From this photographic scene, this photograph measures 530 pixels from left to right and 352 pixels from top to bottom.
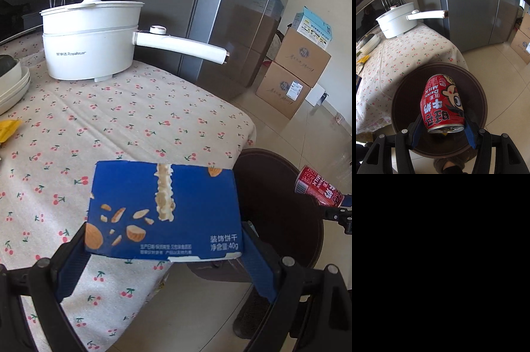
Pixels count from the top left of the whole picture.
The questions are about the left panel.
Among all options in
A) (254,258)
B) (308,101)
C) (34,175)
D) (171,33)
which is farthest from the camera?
(308,101)

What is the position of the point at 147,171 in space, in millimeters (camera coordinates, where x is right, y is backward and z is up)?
(-17, -109, 3)

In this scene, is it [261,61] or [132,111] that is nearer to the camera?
[132,111]

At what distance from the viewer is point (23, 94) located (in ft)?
0.801

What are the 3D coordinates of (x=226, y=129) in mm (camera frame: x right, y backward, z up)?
(88, -298, 79)

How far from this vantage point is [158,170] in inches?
4.33

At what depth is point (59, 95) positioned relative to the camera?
0.277 m

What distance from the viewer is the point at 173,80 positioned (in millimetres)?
377

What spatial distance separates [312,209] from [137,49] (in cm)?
69.7

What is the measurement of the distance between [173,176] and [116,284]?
0.113m

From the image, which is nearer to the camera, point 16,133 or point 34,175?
point 34,175

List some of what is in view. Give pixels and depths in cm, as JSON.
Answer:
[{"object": "cherry-print cloth", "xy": [114, 113], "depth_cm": 26.8}, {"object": "white electric pot", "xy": [90, 42], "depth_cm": 24.0}, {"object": "can", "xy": [318, 187], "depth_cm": 20.2}, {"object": "blue biscuit box", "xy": [164, 211], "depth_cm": 9.9}, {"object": "dark round trash bin", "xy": [276, 178], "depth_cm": 36.6}]

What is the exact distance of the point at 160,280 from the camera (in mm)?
159

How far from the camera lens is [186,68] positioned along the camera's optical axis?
0.479 meters

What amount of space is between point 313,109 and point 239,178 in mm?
1968

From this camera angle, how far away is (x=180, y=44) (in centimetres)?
31.2

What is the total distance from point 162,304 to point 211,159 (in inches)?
15.20

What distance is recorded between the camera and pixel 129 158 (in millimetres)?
220
